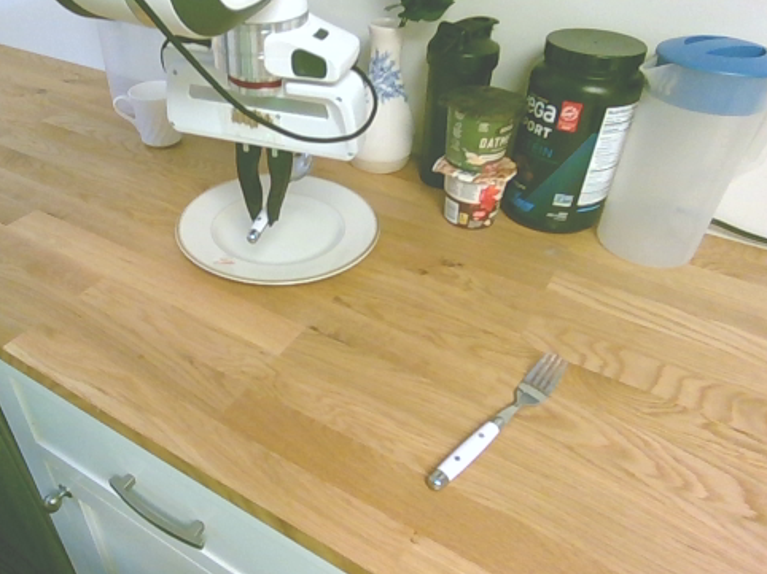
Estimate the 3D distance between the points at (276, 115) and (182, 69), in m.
0.099
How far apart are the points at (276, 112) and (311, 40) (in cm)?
7.3
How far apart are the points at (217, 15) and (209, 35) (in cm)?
2.1
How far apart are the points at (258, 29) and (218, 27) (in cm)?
7.6
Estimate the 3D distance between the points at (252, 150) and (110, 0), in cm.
20.4
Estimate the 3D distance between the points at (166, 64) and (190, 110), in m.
0.049
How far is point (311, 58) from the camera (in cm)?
51.7
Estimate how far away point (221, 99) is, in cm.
59.3
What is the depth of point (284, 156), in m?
0.611
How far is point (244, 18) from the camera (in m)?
0.451
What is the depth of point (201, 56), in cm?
58.6
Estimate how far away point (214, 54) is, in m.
0.547
